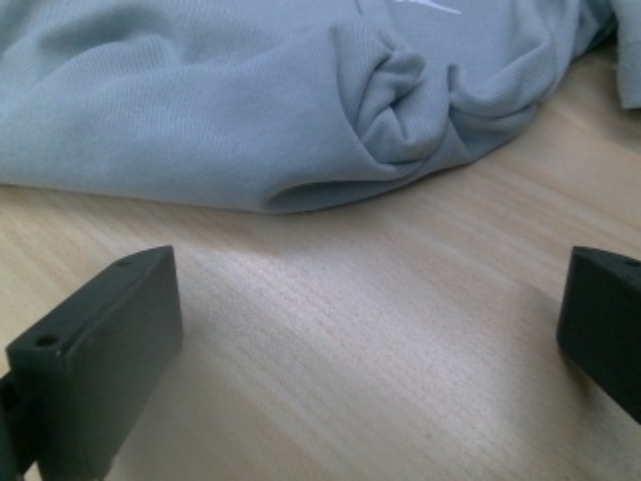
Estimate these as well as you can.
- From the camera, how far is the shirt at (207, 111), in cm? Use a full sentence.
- Along the camera's viewing axis, the shirt at (207, 111) is 10.0 cm out.
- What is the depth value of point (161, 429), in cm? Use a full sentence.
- In this image, the depth of point (161, 429) is roughly 9.1 cm.
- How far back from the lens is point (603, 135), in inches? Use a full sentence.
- Looking through the camera, point (603, 135) is about 5.0 in away.
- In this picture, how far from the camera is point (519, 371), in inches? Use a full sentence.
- Point (519, 371) is at a depth of 3.7 in.
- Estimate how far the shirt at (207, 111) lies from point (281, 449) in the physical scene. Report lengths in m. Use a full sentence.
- The distance from point (281, 449) to the shirt at (207, 111) is 0.075 m.
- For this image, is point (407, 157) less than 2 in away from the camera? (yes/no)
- no
